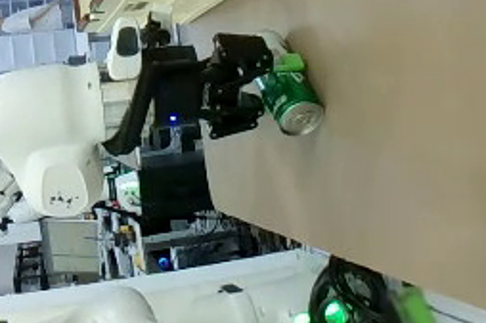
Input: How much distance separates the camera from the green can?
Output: The green can sits about 29.0 in away.
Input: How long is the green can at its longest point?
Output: About 3.0 in, I think.
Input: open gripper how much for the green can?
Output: Around 2.1 in across.
